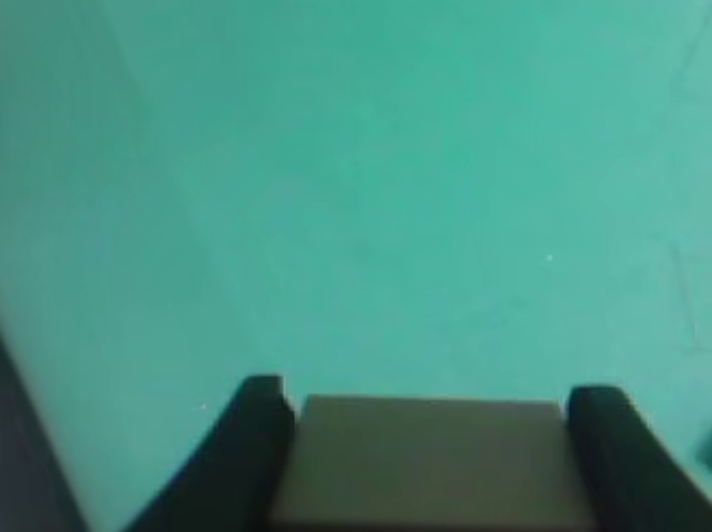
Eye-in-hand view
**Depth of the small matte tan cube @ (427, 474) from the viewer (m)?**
0.102m

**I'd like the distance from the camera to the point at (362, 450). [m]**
0.106m

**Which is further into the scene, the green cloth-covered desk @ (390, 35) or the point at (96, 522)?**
the point at (96, 522)

